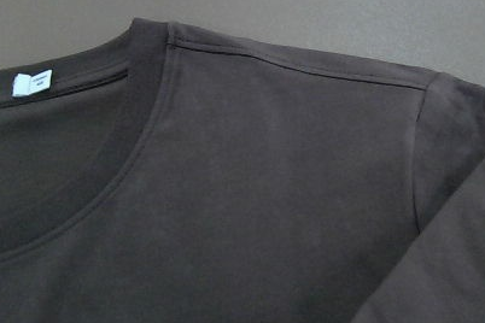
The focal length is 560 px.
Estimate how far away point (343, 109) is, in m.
0.261
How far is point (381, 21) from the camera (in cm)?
28.3
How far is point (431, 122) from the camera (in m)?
0.254
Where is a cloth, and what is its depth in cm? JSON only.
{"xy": [229, 223], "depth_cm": 23.9}
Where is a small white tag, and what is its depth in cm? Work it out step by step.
Position in the image: (25, 84)
Endpoints: (13, 86), (49, 81)
Apparent size = sqrt((49 - 13)^2 + (86 - 81)^2) = 36 px
Actual size ≈ 1.8 cm
Distance from the camera = focal length * actual size / apparent size = 560 * 1.8 / 36 = 28.0 cm
